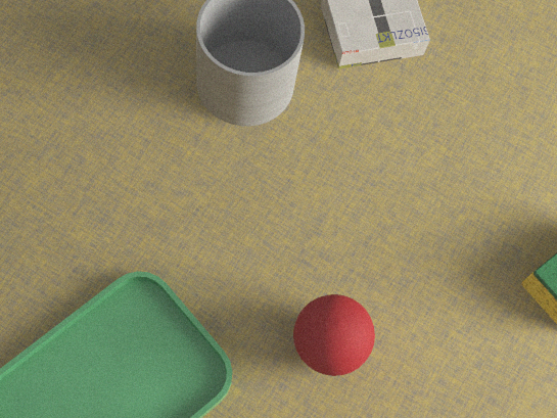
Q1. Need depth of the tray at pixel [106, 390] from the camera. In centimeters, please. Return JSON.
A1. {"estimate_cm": 74.8}

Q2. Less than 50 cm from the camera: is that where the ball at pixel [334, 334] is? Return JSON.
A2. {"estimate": false}

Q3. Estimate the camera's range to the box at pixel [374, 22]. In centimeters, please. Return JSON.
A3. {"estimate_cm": 87.0}

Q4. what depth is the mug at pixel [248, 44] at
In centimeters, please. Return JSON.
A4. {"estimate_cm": 87.7}

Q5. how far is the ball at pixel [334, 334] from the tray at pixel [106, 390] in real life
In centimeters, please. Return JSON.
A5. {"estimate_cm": 19.3}

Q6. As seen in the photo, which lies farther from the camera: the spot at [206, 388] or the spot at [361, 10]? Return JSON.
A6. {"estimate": "spot at [361, 10]"}

